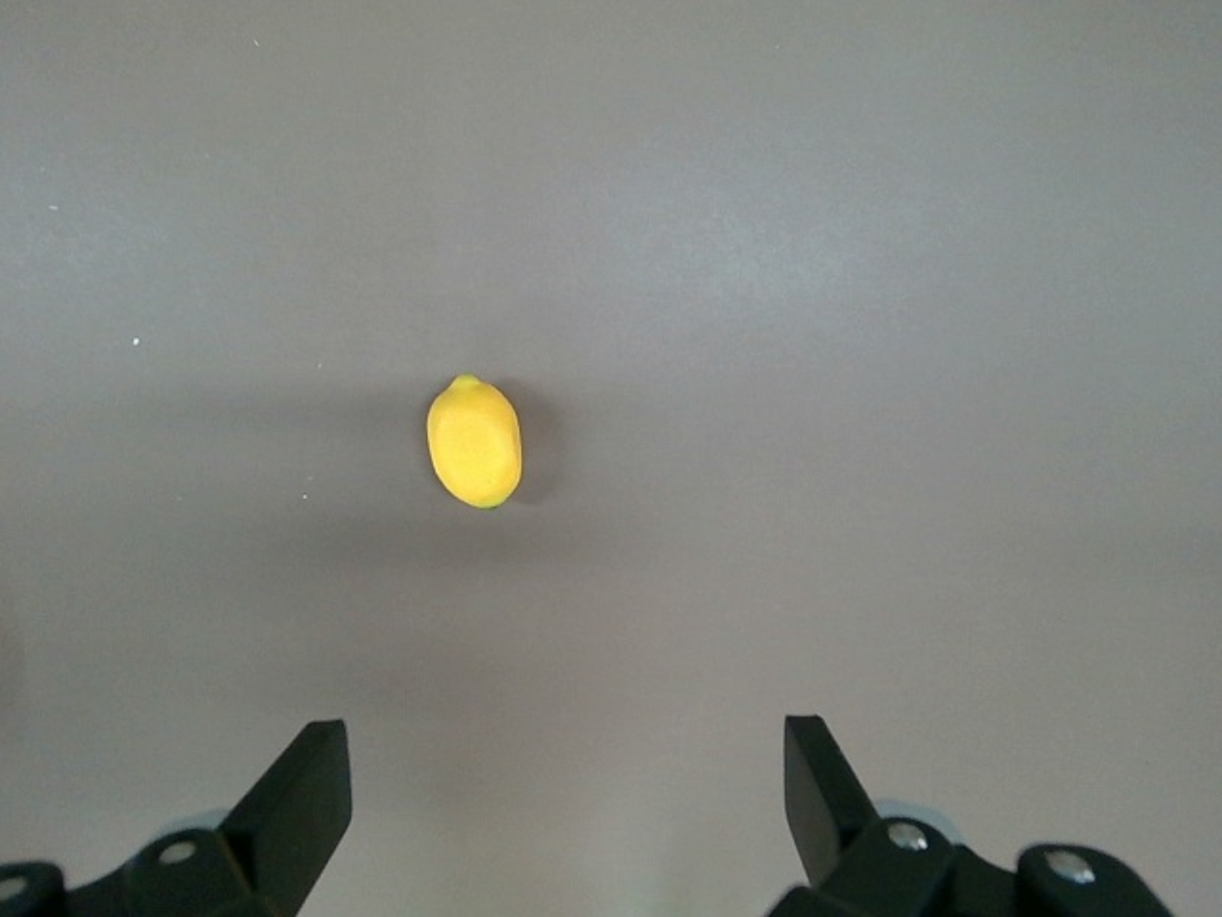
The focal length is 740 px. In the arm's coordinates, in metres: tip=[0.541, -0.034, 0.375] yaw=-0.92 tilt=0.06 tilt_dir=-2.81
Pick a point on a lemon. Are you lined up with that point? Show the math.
Lemon: pixel (472, 419)
Going straight down, the gripper lands at: (605, 451)
Error right in the picture ≈ -0.084 m
Error up in the picture ≈ 0.031 m
Picture right, in the arm's axes = (cos(yaw), sin(yaw)) = (cos(-0.92), sin(-0.92)) = (0.606, -0.796)
Picture up, in the arm's axes = (-sin(yaw), cos(yaw)) = (0.796, 0.606)
Move = error right × picture right + error up × picture up = -0.084 × (0.606, -0.796) + 0.031 × (0.796, 0.606) = (-0.026, 0.086) m
New position = tip + move = (0.541, -0.034) + (-0.026, 0.086) = (0.515, 0.052) m
Length of the move = √((-0.026)² + 0.086²) = 0.090 m
Lined up (within 0.02 m)? 0.090 ≥ 0.02, so no
